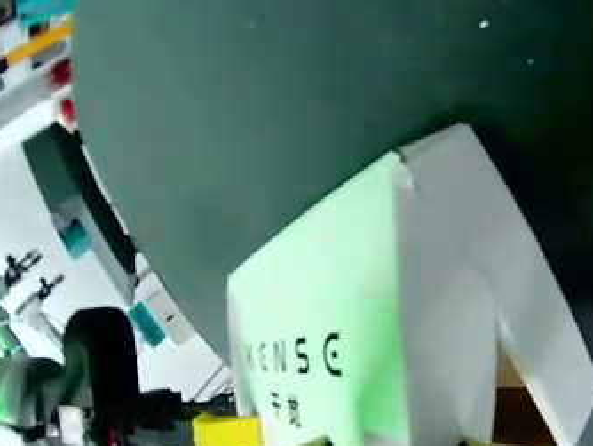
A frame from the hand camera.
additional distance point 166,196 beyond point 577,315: 30.7 cm.
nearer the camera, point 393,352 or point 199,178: Point 393,352.
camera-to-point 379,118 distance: 15.6 cm.
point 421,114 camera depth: 13.9 cm.
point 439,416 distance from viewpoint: 9.1 cm.
